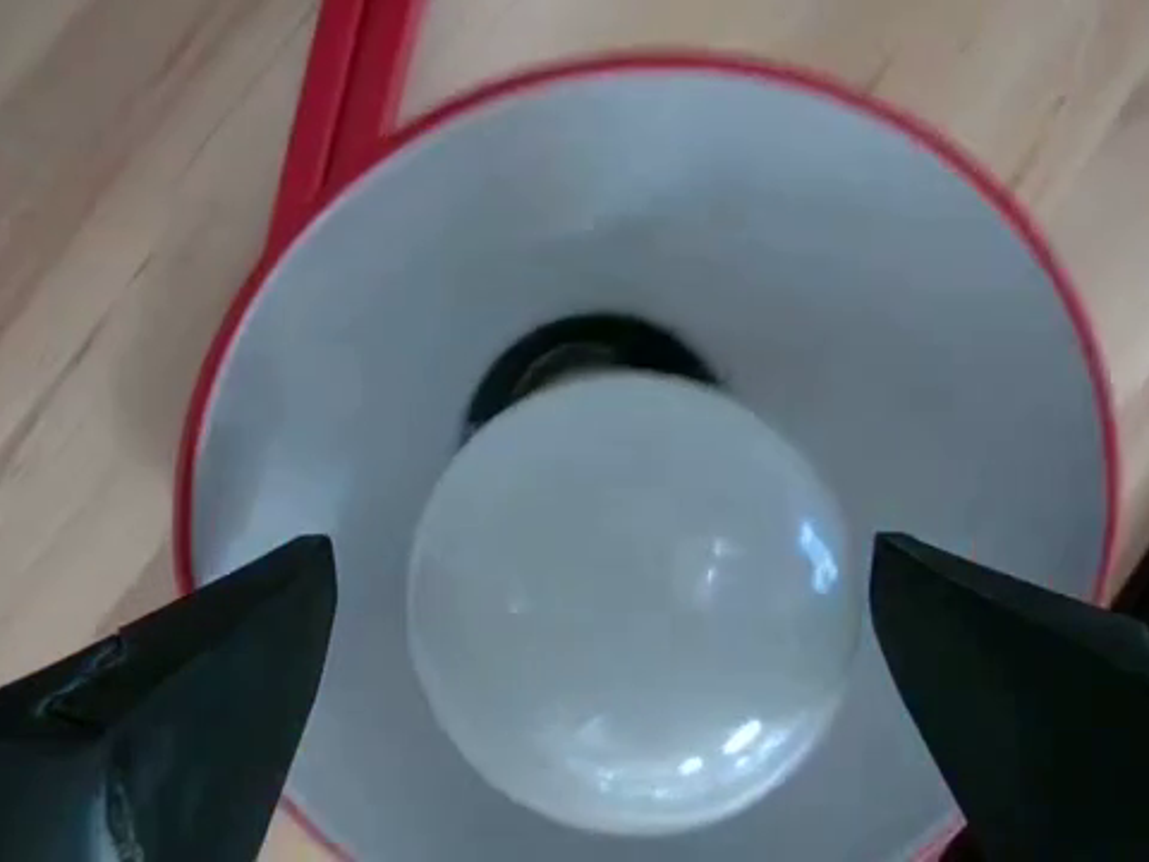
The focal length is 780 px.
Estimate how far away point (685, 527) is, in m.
0.10
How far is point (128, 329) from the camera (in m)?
0.20
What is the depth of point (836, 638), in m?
0.11
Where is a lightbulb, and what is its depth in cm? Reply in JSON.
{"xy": [630, 590], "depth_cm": 10.3}
